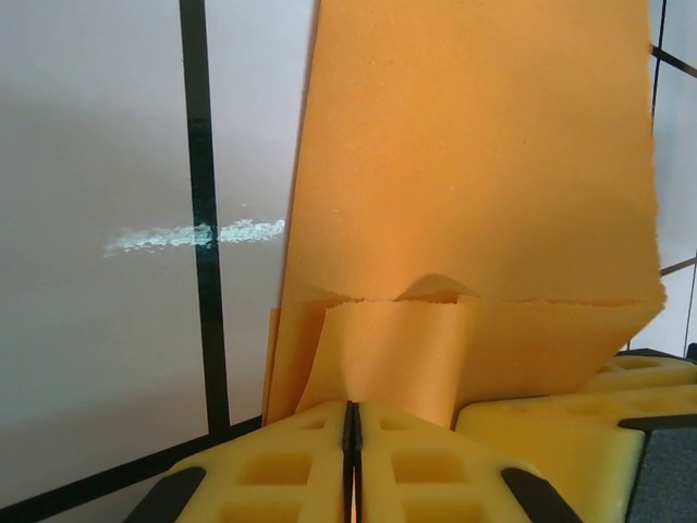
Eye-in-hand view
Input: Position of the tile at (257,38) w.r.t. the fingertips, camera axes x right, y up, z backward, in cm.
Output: (-1.7, 7.3, 2.1)
